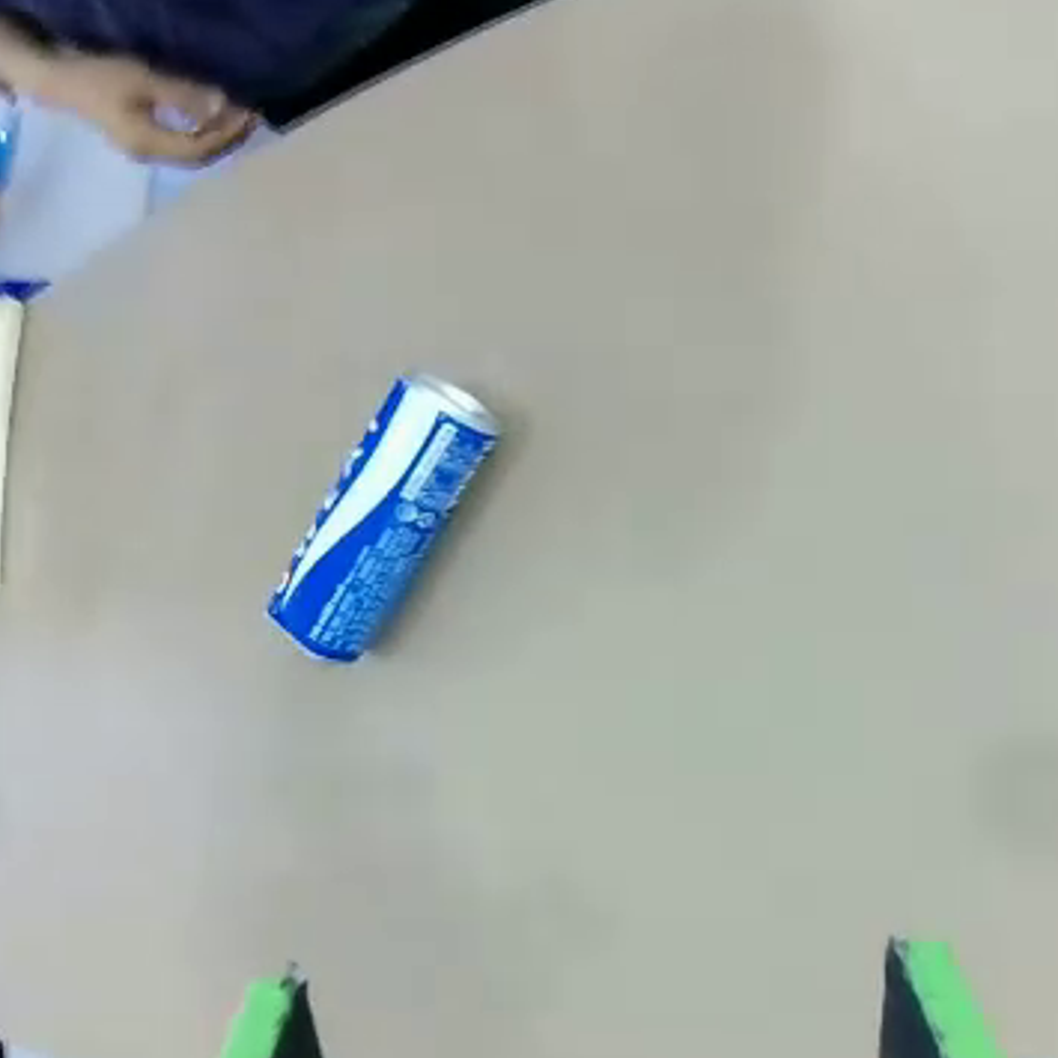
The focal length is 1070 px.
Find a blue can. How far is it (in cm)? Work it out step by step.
Position in the image: (382, 514)
Edges: (332, 489), (429, 547)
Span in the image = sqrt((429 - 332)^2 + (547 - 489)^2) = 113 px
Actual span: about 5.1 cm
Distance from the camera = focal length * actual span / span in the image = 1070 * 5.1 / 113 = 48.3 cm
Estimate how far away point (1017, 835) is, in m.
0.351
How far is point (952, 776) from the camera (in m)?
0.366
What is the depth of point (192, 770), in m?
0.583
